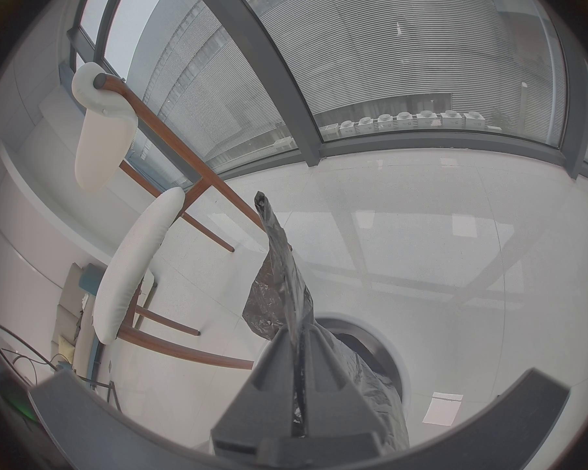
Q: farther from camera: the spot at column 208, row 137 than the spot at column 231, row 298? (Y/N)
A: Y.
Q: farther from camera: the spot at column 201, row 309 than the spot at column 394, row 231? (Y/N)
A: Y.
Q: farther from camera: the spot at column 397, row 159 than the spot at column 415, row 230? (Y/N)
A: Y.
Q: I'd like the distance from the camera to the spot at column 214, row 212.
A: Around 50 inches.
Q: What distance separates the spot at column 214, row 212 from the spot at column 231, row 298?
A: Around 33 inches.
